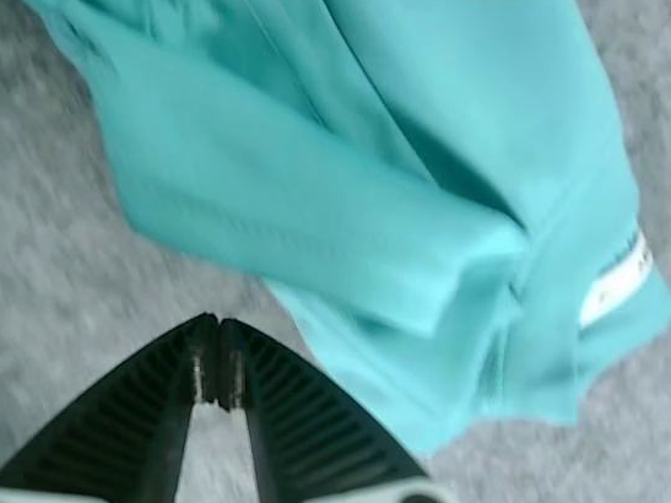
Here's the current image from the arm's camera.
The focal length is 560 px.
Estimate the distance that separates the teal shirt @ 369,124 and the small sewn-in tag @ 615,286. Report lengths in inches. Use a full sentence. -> Measured point to point, the teal shirt @ 369,124 and the small sewn-in tag @ 615,286 are 3.4 in apart.
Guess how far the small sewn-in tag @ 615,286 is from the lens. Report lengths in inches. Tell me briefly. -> The small sewn-in tag @ 615,286 sits 6.1 in from the camera.
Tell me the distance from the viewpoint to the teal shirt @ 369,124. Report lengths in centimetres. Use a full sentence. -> The distance between the lens and the teal shirt @ 369,124 is 13.6 cm.
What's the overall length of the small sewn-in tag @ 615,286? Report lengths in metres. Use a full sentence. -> Measured end to end, the small sewn-in tag @ 615,286 is approximately 0.028 m.
